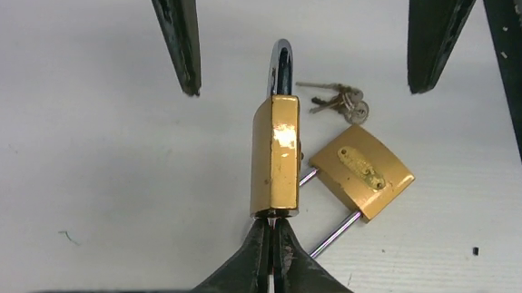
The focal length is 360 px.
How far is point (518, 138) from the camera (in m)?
0.282
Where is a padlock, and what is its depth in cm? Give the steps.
Position in the image: (361, 171)
Edges: (314, 155), (367, 221)
Size in the image = √((367 - 314)² + (221 - 155)²) = 85 px
Actual size ≈ 5.5 cm
Depth = focal length × actual size / size in the image = 360 × 5.5 / 85 = 23.3 cm
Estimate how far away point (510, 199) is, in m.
0.243
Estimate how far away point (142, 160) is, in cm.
24.6
